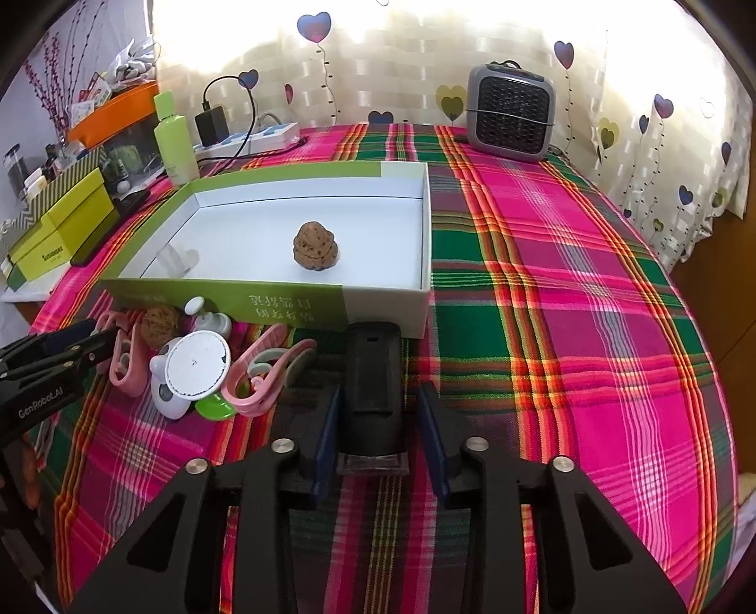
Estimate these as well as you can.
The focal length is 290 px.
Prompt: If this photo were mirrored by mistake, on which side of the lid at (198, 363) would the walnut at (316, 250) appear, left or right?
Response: left

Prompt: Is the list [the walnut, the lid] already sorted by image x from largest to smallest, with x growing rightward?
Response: yes

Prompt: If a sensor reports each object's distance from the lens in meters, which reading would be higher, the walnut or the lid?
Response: the walnut

